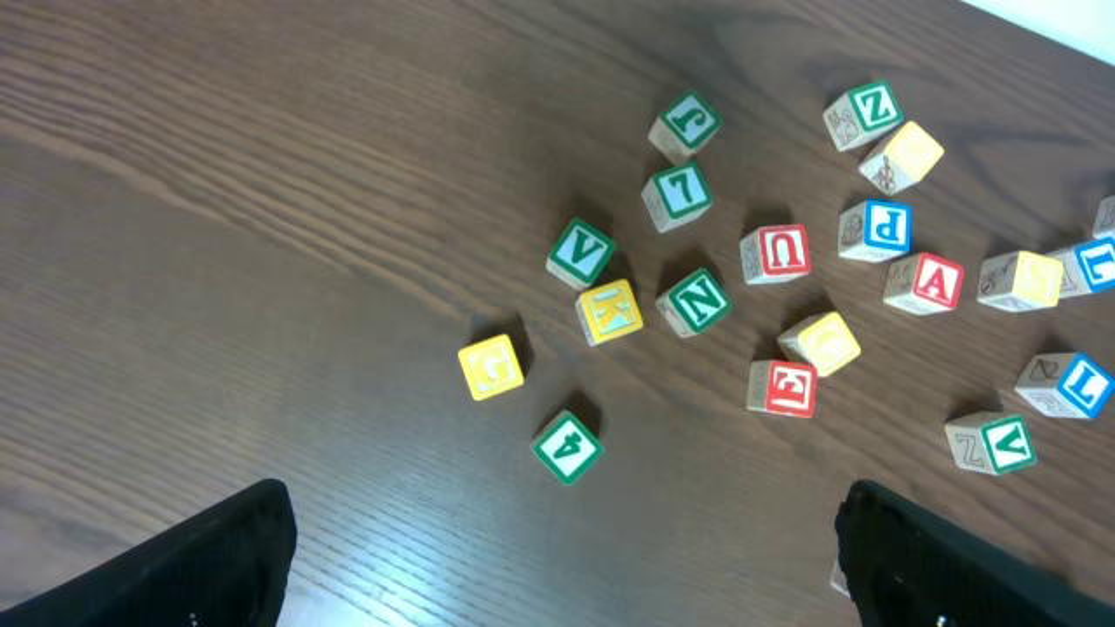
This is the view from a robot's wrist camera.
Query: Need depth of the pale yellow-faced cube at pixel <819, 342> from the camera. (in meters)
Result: 0.335 m
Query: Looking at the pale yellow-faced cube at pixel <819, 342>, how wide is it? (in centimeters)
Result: 3.5 cm
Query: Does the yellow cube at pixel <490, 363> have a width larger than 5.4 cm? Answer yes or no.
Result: No
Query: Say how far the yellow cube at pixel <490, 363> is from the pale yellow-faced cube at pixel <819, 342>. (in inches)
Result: 7.6 in
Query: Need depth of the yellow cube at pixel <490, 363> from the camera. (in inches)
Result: 12.5 in
